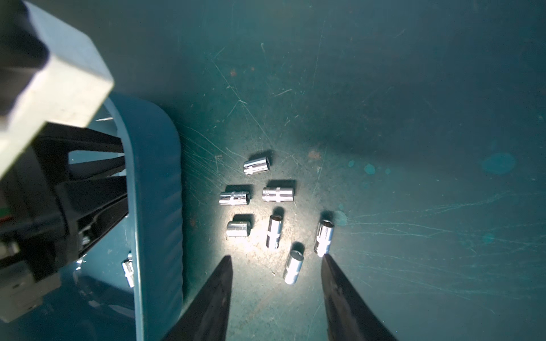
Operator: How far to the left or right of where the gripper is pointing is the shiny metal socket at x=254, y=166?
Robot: left by 1.6 centimetres
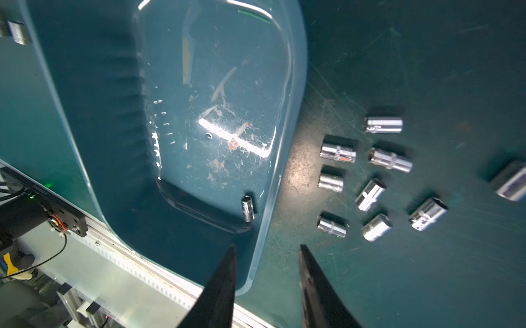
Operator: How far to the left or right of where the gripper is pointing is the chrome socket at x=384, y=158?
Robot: right by 8.8 centimetres
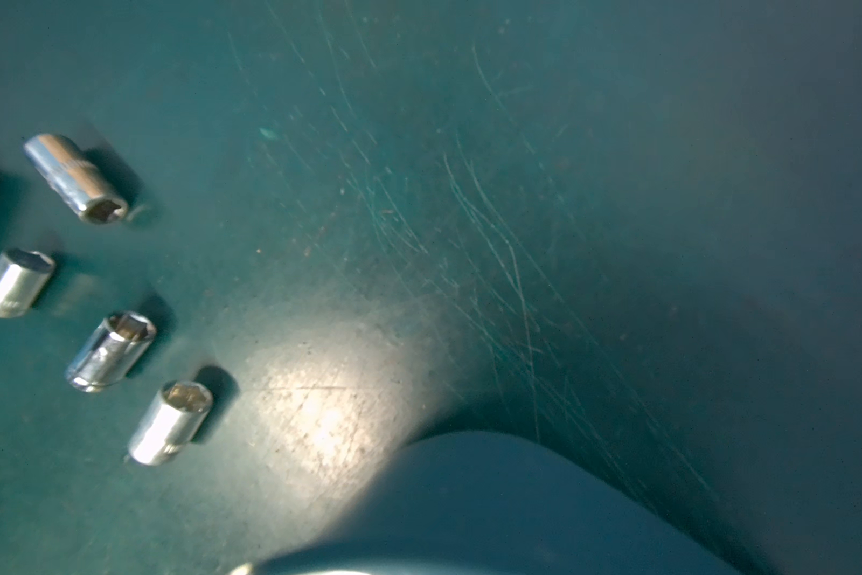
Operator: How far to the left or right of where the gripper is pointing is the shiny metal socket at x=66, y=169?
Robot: left by 11.1 centimetres
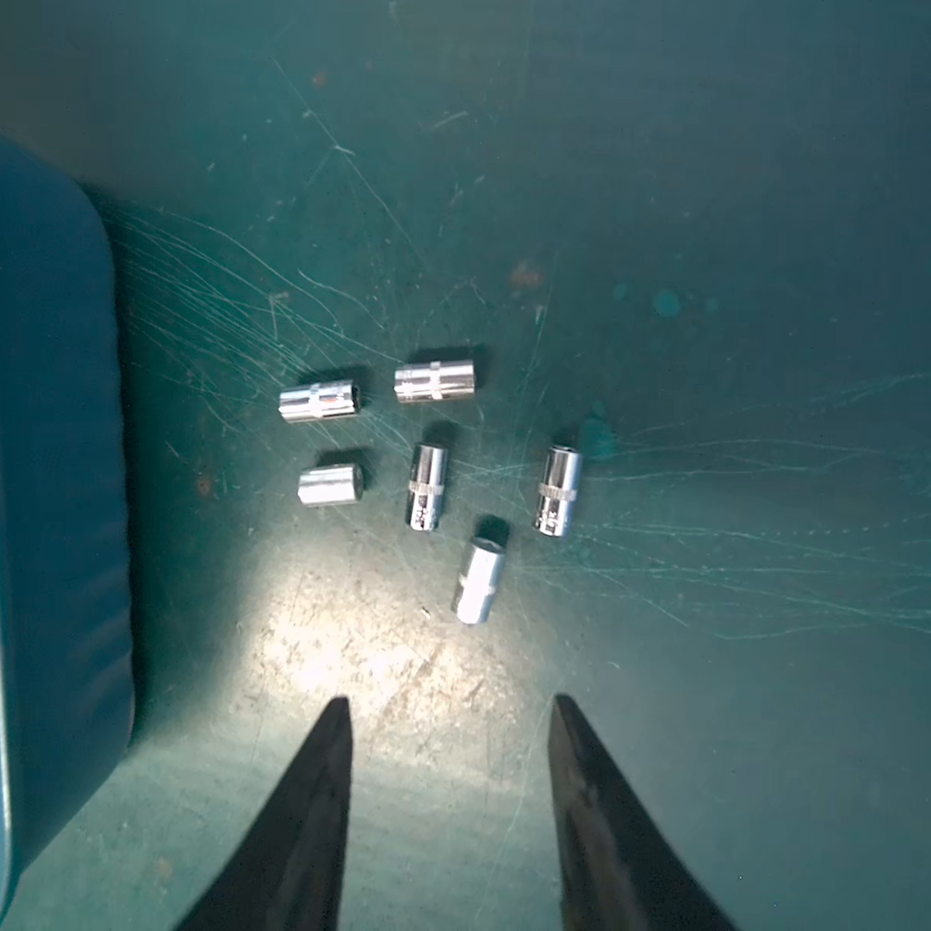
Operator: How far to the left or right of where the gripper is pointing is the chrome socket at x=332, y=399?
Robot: left by 3.6 centimetres
